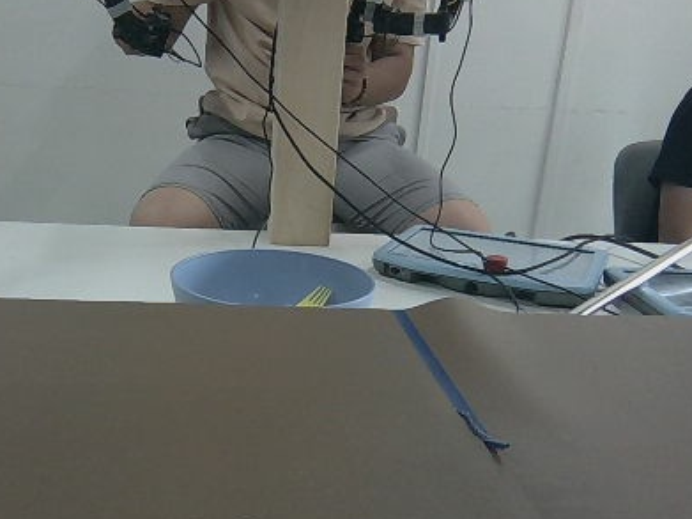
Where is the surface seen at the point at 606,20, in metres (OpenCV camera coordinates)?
(0.767, -0.707, 2.601)

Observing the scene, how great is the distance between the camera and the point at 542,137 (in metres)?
2.658

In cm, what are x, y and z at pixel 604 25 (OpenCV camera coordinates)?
(76.3, -69.2, 260.3)

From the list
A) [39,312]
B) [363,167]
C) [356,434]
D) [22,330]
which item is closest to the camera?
[356,434]

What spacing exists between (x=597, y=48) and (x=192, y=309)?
2.243 meters

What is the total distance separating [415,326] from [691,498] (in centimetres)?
26.1

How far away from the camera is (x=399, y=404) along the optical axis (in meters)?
0.525

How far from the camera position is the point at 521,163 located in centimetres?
266.9

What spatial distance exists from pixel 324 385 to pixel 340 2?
79.4 centimetres

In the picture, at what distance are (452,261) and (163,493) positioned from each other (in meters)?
0.780

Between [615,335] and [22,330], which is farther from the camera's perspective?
[615,335]

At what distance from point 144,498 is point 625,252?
1070mm

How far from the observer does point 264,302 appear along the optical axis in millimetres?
851

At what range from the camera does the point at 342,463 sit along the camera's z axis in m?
0.445

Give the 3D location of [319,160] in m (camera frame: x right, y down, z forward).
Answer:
(-0.041, -0.148, 1.250)

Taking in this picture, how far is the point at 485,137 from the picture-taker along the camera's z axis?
8.605 ft

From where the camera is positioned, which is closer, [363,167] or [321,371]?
[321,371]

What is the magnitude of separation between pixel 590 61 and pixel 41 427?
2452mm

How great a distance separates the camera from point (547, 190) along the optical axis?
2.703 metres

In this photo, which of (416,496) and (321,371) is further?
(321,371)

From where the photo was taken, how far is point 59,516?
0.370 meters

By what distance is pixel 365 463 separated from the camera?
0.448m

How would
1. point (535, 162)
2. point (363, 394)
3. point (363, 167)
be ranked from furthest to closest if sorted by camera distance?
point (535, 162)
point (363, 167)
point (363, 394)
